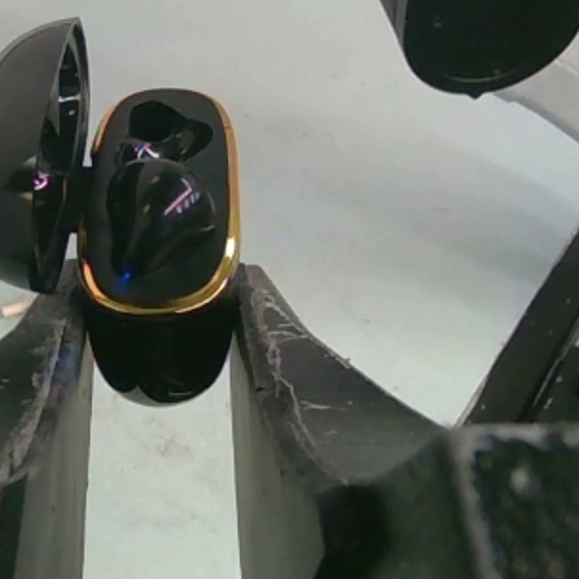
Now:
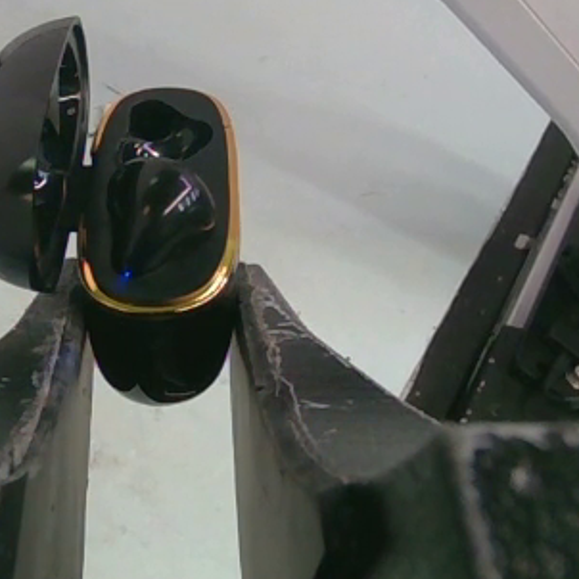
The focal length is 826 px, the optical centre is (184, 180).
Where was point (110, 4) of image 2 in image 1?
[181, 17]
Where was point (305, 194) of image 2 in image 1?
[376, 209]
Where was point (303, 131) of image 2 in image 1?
[375, 148]
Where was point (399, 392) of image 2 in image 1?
[465, 404]
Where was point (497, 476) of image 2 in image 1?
on the gripper
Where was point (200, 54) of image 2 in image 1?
[276, 70]
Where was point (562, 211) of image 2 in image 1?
out of view
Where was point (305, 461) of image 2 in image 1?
on the gripper
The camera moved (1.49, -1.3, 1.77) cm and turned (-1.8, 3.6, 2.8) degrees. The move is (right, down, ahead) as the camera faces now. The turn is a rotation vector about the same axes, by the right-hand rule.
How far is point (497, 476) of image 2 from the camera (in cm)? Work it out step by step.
Match in image 1: it moves with the camera, so can't triangulate
Estimated depth ≈ 3.5 cm
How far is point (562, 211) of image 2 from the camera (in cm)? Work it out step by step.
Match in image 1: out of view, so can't triangulate
Estimated depth ≈ 56.7 cm
